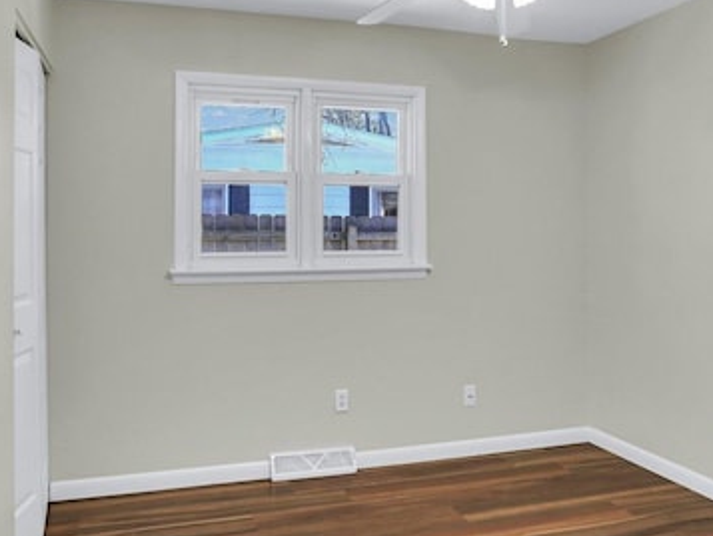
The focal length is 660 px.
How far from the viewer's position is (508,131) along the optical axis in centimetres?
407

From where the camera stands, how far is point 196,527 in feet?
9.85

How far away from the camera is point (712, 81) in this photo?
3.33m

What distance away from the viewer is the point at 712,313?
10.9 feet

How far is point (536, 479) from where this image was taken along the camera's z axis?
11.8 ft

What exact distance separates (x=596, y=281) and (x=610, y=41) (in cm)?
145

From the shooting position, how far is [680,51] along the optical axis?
3.52 metres

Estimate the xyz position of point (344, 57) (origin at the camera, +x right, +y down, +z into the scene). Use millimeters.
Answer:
(-67, -1173, 3759)

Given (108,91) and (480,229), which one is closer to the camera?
(108,91)

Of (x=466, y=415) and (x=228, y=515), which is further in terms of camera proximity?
(x=466, y=415)

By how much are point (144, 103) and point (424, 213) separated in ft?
5.37

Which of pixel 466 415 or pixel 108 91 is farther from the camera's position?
pixel 466 415

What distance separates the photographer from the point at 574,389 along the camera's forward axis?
4216 mm

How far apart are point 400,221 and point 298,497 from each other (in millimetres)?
1654

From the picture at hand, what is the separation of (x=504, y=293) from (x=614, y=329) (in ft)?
2.27

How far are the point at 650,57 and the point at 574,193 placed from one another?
2.92ft

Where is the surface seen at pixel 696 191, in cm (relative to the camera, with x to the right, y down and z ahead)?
(175, -39, 344)

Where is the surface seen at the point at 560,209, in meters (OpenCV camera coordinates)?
(1.28, -0.37, 4.19)

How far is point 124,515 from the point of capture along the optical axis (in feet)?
10.3

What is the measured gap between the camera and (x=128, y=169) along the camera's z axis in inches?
134

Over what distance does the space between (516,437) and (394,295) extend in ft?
3.90
